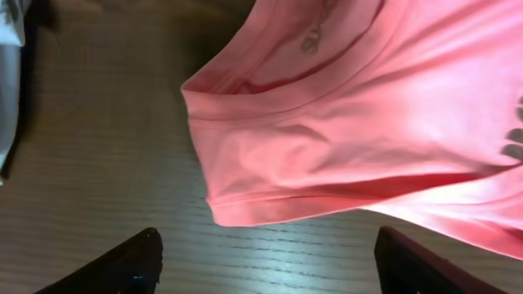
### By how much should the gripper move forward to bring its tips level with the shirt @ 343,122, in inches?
3.2

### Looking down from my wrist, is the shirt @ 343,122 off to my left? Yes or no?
No

